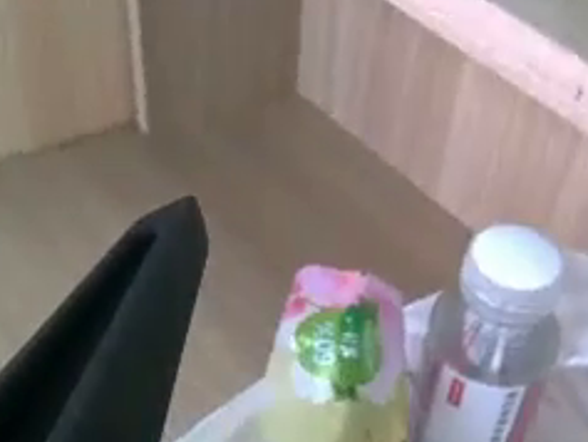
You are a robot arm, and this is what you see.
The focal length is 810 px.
The camera is separated from point (470, 167) by 58 cm.
The capped bottle at pixel (485, 401) lies at roughly 32 cm from the camera.
When point (217, 351) and point (552, 299) are compared by distance to the camera, the closer is point (552, 299).
